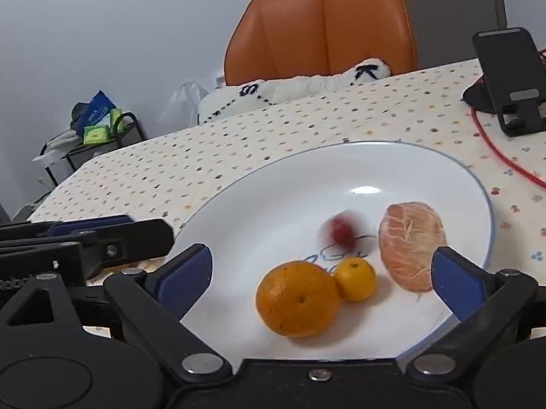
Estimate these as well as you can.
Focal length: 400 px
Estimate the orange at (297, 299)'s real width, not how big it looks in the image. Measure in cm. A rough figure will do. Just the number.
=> 4
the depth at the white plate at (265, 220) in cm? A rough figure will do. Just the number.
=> 30
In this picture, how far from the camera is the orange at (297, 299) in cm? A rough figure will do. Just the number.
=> 19
